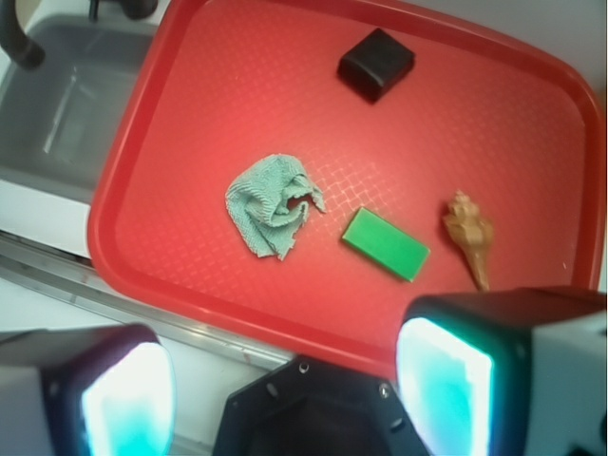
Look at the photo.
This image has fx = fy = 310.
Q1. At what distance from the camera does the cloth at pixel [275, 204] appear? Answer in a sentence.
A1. The z-distance from the camera to the cloth at pixel [275, 204] is 0.219 metres.

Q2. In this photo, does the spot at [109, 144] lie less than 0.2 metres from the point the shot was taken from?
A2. no

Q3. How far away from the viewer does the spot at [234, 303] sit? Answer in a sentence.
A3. The distance between the lens and the spot at [234, 303] is 0.244 metres.

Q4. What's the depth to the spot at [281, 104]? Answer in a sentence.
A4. The picture puts the spot at [281, 104] at a depth of 0.262 metres.

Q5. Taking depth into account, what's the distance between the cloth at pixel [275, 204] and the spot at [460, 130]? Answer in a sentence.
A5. The spot at [460, 130] lies at a distance from the cloth at pixel [275, 204] of about 0.171 metres.

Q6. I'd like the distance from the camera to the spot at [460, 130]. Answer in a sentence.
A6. From the viewpoint of this photo, the spot at [460, 130] is 0.255 metres away.

